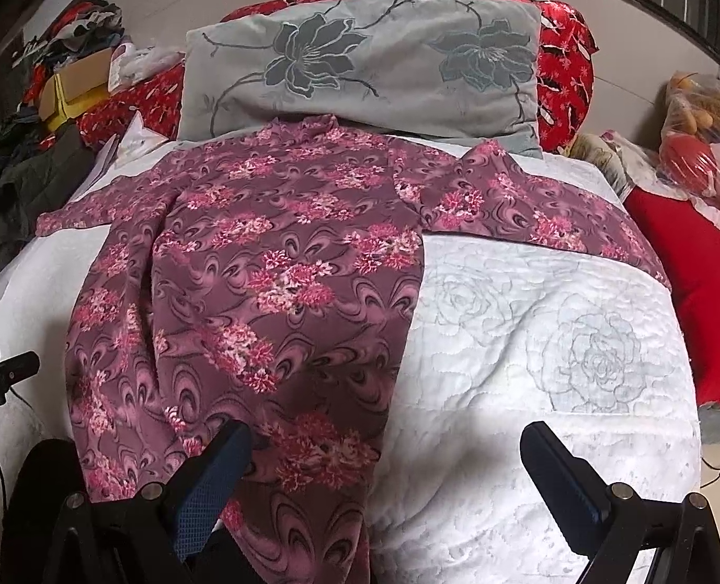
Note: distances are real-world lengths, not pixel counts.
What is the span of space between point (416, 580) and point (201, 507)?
0.558 feet

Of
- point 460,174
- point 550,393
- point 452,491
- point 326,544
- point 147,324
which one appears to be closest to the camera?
point 326,544

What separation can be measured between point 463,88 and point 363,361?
40.8 cm

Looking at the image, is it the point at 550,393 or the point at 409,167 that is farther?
the point at 409,167

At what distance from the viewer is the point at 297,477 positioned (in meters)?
0.140

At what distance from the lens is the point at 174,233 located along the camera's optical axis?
0.286 metres

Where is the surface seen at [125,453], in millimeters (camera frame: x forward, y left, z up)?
(178, 189, -118)

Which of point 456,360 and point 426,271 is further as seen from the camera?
point 426,271

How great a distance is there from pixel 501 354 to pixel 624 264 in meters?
0.195

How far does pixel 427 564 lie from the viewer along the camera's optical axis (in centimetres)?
14.1

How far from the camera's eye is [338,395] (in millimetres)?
183

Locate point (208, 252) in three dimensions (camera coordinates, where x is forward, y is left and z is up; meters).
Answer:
(0.270, 0.139, 0.039)

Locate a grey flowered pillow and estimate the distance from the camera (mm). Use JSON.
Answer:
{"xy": [362, 66], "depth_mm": 388}

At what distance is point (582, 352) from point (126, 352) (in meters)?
0.340

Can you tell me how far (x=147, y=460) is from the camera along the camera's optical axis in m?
0.174

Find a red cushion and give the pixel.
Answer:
(718, 295)

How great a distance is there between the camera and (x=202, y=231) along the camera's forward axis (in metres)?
0.291

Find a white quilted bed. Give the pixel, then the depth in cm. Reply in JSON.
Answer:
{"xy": [561, 348], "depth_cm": 19.2}

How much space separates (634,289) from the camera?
22.2cm

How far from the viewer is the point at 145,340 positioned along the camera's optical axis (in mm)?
195
